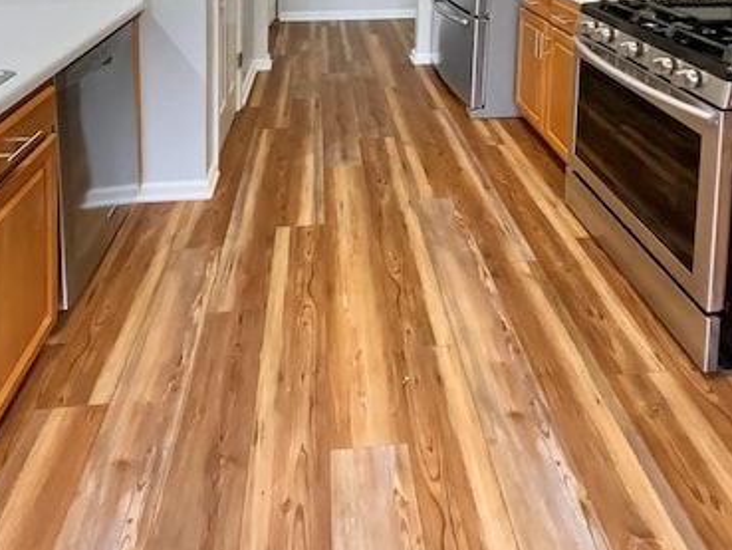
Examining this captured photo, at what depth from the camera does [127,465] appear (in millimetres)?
2231

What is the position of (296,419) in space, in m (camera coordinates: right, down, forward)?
(-0.16, 0.34, 2.42)

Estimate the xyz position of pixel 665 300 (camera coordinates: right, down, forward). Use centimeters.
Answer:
(87, 7, 285)

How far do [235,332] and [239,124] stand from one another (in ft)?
8.74

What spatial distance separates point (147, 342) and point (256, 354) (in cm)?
32

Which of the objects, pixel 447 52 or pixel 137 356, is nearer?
pixel 137 356

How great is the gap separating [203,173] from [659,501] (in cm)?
253

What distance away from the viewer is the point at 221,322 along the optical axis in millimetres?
2951

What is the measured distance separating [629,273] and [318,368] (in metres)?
1.12

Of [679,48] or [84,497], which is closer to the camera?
[84,497]

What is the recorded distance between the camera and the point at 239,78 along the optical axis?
5.65m

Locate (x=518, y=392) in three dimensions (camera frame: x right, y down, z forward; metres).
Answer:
(0.39, 0.30, 2.53)

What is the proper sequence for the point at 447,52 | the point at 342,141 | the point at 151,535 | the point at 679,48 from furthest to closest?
the point at 447,52 → the point at 342,141 → the point at 679,48 → the point at 151,535

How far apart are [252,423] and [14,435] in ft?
1.76

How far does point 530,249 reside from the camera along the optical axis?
11.5ft

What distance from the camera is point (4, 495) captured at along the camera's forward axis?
6.94 ft

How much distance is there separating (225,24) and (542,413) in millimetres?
2933

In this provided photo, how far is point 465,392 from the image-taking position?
8.34ft

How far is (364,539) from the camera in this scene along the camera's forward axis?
6.49 feet

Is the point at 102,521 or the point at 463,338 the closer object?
the point at 102,521

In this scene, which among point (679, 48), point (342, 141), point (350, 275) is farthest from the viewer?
point (342, 141)

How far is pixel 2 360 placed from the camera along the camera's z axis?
220 centimetres

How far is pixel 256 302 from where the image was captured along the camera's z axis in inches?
122
